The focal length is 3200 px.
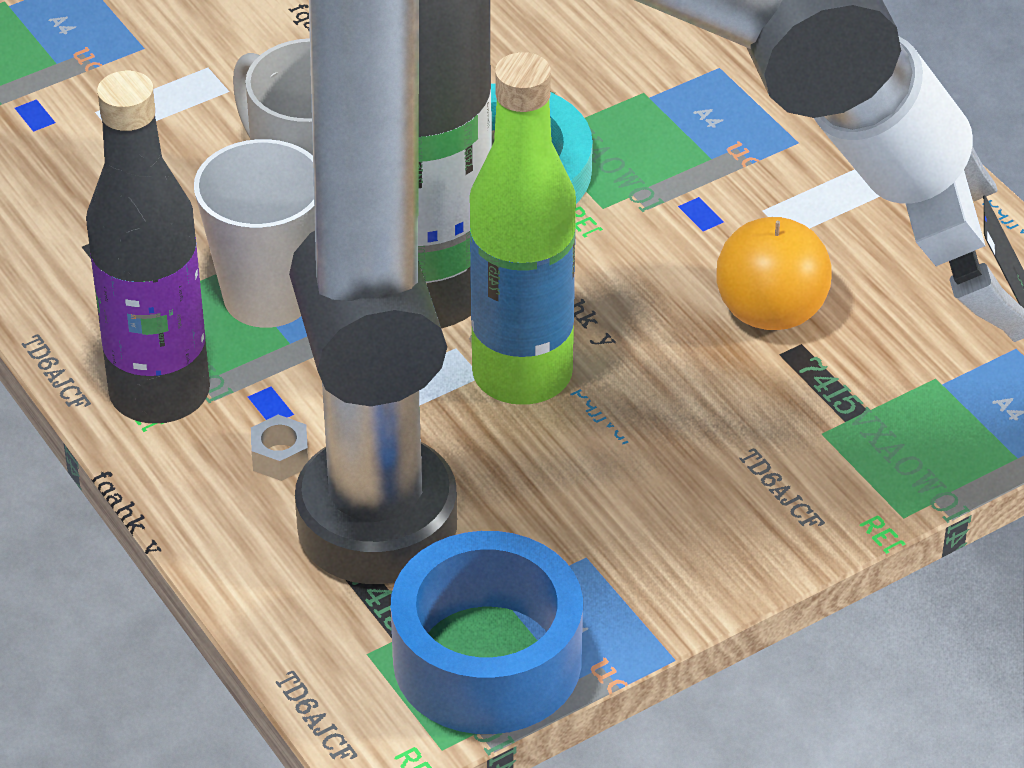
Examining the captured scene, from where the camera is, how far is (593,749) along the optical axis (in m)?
2.464

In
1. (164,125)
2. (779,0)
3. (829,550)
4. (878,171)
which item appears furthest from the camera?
(164,125)

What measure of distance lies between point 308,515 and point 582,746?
736 mm

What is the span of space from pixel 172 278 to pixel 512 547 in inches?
9.76

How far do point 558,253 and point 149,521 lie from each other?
0.911 ft

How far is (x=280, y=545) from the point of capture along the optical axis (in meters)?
1.809

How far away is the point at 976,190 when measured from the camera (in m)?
1.807

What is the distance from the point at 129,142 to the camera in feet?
5.706

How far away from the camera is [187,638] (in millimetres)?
2541

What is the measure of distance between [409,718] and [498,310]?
0.253 meters

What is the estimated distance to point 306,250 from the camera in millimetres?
1694

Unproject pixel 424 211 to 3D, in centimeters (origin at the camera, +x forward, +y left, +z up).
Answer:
(185.9, 5.1, 10.0)

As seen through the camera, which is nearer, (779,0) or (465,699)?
(779,0)

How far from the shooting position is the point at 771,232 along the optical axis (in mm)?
1896

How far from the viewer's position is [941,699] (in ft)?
8.194

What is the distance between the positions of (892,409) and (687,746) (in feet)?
2.119

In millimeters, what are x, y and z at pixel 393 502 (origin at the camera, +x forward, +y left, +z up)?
(1767, 65, -65)

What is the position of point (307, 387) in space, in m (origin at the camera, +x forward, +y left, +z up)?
(1.896, 0.121, -0.002)

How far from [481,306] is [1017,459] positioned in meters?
0.323

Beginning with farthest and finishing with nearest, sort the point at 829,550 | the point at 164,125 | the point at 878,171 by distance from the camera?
1. the point at 164,125
2. the point at 829,550
3. the point at 878,171

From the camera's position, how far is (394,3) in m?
1.520
